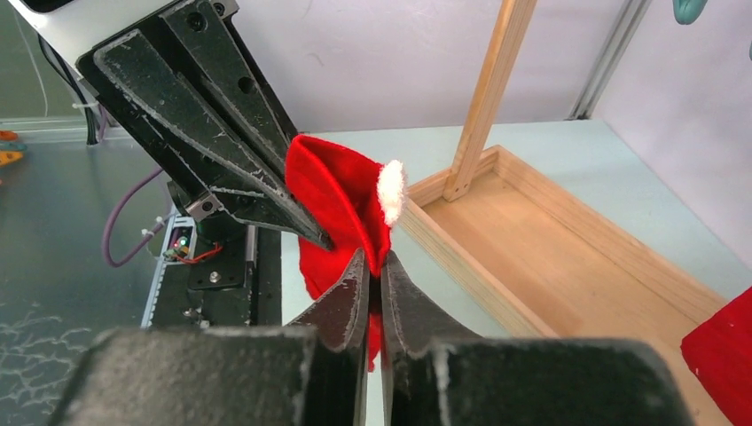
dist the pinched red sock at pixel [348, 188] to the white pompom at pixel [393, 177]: 2.0 centimeters.
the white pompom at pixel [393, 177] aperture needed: 1.0 centimeters.
